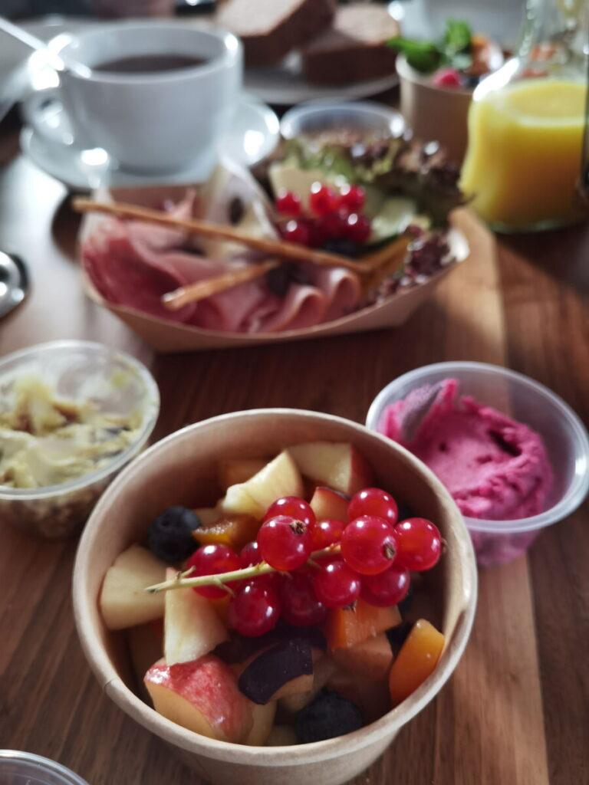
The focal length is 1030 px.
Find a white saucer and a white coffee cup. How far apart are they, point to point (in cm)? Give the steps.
White saucer: at (100, 169), depth: about 53.2 cm
White coffee cup: at (143, 97), depth: about 48.7 cm
Gap in the image plane: about 3.7 cm
Depth gap = 53.2 - 48.7 = 4.5 cm
Total distance = sqrt(gap in the image plane^2 + depth gap^2) = sqrt(3.7^2 + 4.5^2) = 5.8 cm
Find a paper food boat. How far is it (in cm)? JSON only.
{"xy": [231, 339], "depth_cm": 41.3}
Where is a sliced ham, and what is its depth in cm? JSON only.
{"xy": [173, 267], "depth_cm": 44.2}
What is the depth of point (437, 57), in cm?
54.3
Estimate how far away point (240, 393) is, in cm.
42.1
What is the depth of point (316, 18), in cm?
64.3
